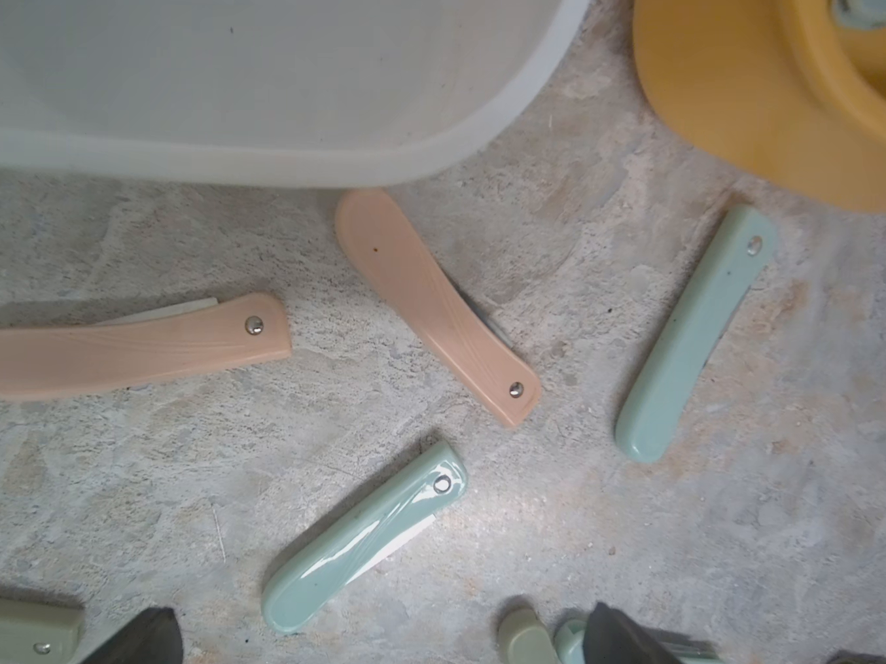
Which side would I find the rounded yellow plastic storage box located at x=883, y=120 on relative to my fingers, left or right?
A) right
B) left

A)

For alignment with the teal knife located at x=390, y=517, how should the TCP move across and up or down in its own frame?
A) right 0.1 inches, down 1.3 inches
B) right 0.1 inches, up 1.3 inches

A)

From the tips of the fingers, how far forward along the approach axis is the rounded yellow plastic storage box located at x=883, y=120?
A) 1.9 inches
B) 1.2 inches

A)

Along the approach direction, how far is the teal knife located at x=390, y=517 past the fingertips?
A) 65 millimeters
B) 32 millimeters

A)

